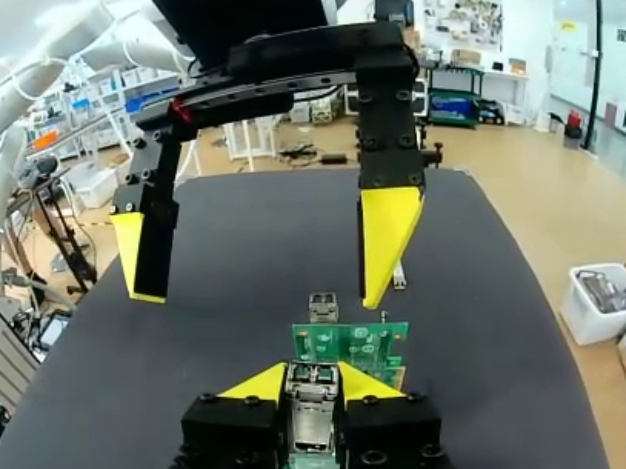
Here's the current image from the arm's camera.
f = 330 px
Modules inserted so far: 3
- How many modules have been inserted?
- 3 modules
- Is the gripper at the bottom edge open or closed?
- Nearly closed, holding a metal part
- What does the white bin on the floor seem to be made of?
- It looks like it's made of plastic.
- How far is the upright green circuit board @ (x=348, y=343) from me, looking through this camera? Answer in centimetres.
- 18 centimetres, roughly.
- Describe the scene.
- A dark table in a workshop or lab holds a green circuit board, with yellow-tipped black gripper fingers reaching in from the bottom edge and another yellow-tipped gripper hanging above. Small metal parts are near the board. Behind the table are shelves, workbenches and bins on a tan floor.
